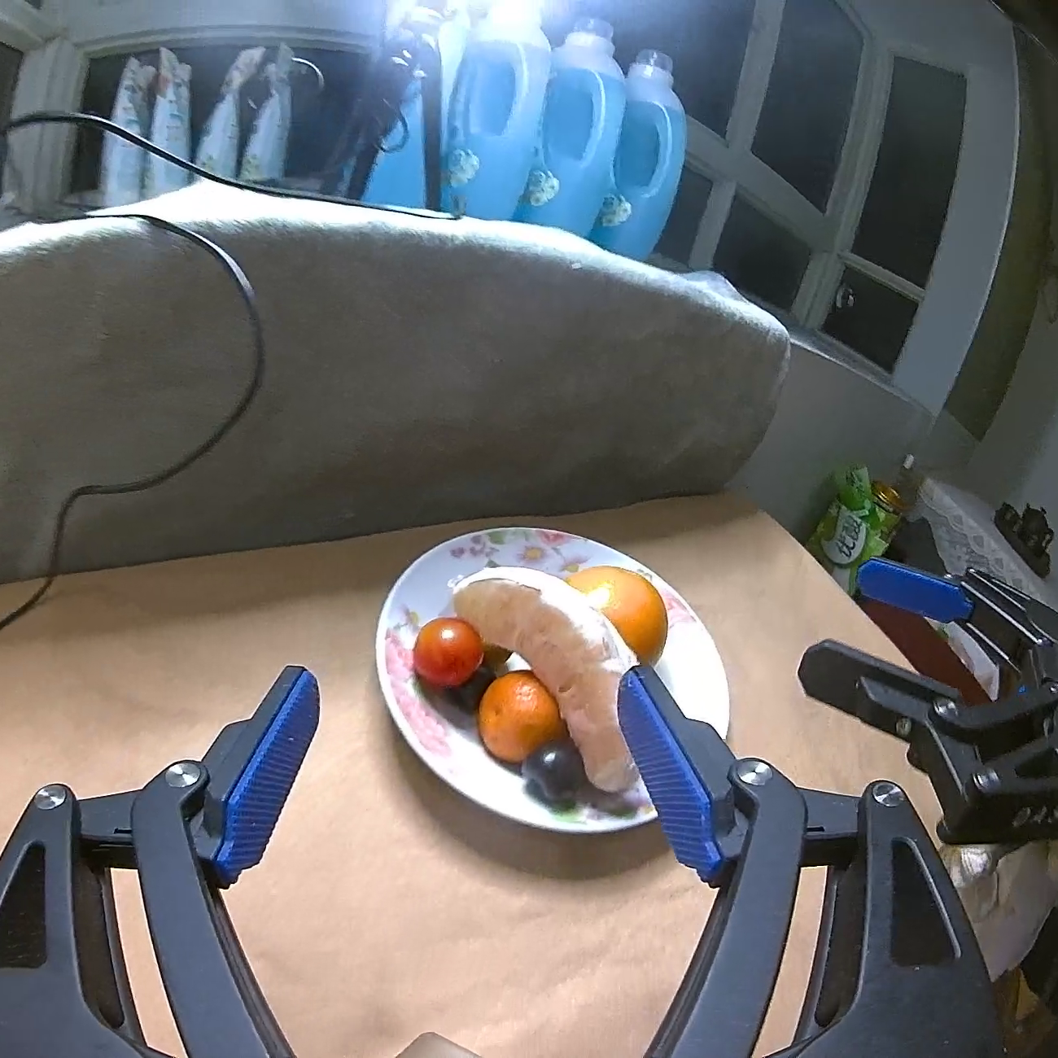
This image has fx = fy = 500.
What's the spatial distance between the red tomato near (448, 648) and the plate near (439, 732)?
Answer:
1.4 inches
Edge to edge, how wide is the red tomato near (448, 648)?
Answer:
1.2 inches
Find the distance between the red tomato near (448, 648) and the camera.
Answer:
8.0 inches
